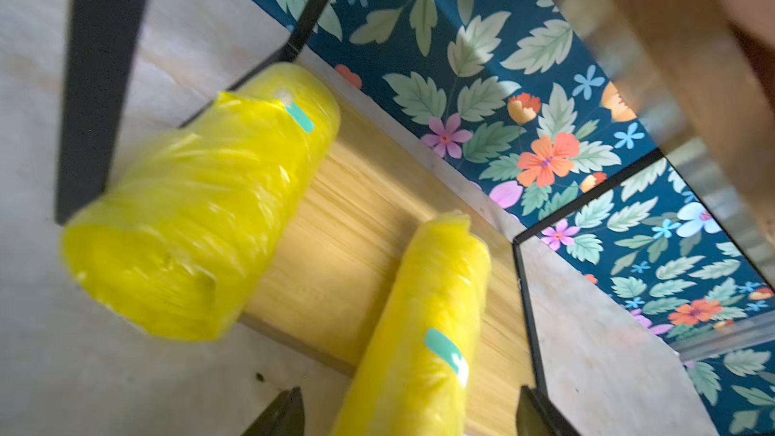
What's the end-to-end length of the shelved yellow roll seen at (x=169, y=247), in centimetres? Round it. Write numbers in words.
Answer: thirteen centimetres
Find the distance between the shelved yellow roll seen at (x=169, y=247) and the camera. I need it in centimetres. Round it. Write numbers in words.
Answer: nine centimetres
